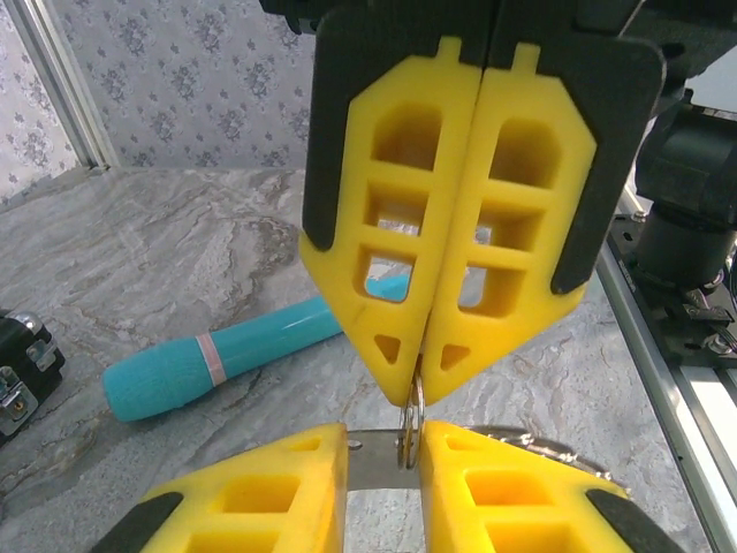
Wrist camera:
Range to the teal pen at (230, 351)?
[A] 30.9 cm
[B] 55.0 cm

A

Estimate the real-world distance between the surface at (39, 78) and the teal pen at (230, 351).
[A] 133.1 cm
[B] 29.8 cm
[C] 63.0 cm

C

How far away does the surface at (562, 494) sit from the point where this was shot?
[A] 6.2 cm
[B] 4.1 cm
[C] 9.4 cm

A

